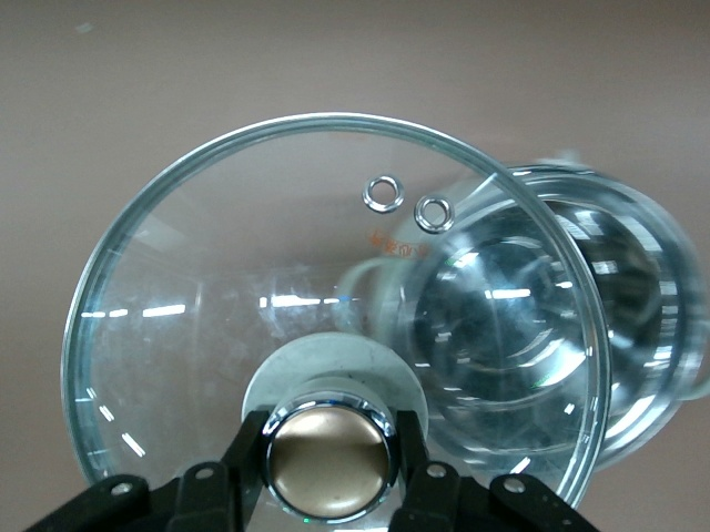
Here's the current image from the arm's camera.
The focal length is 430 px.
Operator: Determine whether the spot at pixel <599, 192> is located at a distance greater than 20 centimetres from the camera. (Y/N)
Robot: Y
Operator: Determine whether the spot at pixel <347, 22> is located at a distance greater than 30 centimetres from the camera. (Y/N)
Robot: Y
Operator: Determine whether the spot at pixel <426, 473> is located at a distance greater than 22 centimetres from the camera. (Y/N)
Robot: N
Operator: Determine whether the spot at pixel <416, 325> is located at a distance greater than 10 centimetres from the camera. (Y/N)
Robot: Y
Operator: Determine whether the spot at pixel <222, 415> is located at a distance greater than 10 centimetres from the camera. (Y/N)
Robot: Y
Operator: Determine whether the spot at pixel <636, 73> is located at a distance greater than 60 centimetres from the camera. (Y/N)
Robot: N
